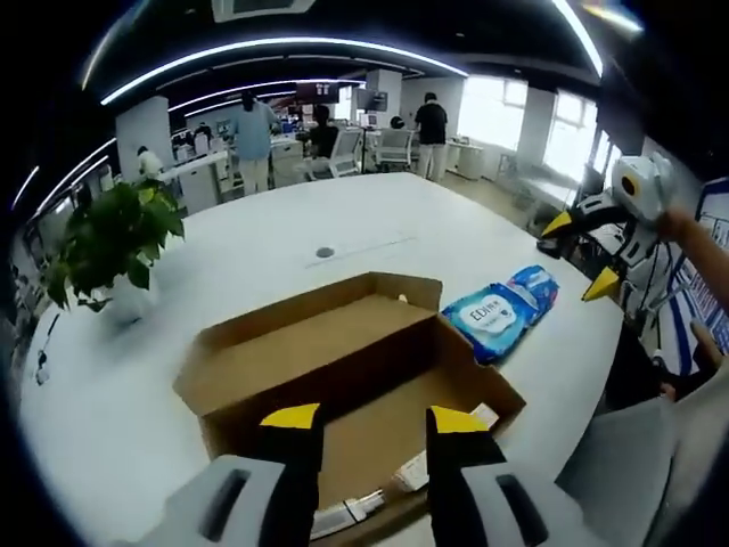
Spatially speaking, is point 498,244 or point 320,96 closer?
point 498,244

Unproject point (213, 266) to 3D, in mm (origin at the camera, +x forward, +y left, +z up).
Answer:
(474, 387, 74)

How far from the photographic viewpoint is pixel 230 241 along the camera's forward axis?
558 mm

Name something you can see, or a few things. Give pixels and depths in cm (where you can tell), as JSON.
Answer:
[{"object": "table", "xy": [262, 258], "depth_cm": 50.1}, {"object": "white paper slip", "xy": [420, 467], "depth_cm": 17.3}, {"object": "potted plant", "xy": [113, 234]}, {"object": "brown cardboard shoe box", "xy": [342, 365], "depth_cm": 23.6}, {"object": "grey chair", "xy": [616, 456]}, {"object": "blue wet-wipe pack", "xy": [501, 315], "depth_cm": 35.2}]

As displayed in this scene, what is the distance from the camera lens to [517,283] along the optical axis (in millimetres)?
419

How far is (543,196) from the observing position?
5.097 feet

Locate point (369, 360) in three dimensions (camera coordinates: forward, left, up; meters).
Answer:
(0.257, 0.007, -0.070)

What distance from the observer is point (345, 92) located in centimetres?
410.9

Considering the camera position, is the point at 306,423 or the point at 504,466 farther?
the point at 306,423

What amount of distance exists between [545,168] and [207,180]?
506.7 cm

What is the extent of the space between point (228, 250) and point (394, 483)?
60.5 cm

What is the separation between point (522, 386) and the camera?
0.301 meters

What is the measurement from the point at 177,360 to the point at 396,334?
0.362 m

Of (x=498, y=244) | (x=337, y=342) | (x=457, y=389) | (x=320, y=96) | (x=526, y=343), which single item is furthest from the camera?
(x=320, y=96)

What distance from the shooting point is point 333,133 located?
2.023 m

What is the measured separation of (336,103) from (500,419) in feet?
11.077

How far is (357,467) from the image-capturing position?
21.9 centimetres

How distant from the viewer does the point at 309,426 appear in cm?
8.1
